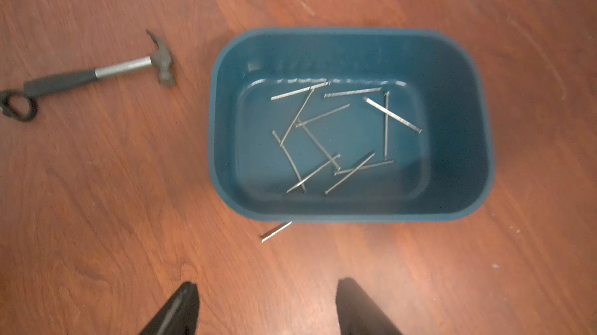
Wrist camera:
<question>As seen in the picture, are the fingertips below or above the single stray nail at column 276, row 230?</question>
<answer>below</answer>
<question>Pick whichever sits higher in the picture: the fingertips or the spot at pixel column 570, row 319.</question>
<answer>the fingertips</answer>
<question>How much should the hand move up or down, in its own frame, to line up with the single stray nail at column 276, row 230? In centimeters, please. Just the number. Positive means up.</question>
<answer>-9.1</answer>
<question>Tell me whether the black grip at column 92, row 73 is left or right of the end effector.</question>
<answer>left</answer>
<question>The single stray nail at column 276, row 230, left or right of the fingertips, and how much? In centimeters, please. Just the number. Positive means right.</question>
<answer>0.6</answer>
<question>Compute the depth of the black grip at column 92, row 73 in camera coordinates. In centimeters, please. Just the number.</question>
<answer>26.3</answer>
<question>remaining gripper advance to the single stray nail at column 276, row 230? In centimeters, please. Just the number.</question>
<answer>12.2</answer>
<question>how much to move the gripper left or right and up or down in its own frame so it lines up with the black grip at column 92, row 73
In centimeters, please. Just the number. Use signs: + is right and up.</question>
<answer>(-20.7, 5.0)</answer>
